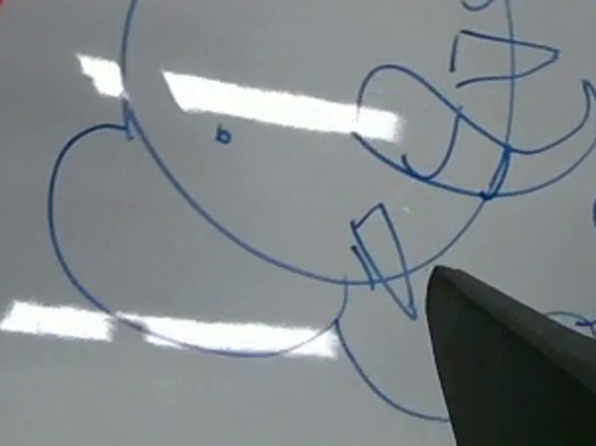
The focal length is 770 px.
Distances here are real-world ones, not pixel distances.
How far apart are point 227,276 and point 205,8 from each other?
3.33 inches

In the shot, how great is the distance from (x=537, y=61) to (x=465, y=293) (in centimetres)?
15.7

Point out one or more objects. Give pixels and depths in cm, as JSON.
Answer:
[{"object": "blue scribbles", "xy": [416, 75], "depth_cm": 25.6}]

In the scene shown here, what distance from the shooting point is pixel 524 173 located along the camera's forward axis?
0.278 m

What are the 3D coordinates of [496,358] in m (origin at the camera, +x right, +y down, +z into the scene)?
(0.029, 0.020, 0.122)

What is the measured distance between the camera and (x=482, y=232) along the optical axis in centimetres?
27.9

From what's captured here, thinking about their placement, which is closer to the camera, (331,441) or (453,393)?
(453,393)

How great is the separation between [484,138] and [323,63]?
0.210ft

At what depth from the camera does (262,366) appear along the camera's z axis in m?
0.264

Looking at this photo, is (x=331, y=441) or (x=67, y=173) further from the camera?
(x=331, y=441)

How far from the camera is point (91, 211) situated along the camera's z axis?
23.2cm

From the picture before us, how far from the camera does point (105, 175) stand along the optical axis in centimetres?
23.0

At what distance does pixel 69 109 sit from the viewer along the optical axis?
0.222m

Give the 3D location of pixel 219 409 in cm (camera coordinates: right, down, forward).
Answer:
(-2.8, 6.3, 26.3)

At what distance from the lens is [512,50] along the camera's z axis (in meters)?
0.265

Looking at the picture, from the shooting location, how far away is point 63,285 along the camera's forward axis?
23.5cm

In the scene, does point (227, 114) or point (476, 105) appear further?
point (476, 105)

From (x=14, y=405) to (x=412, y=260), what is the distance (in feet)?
0.459
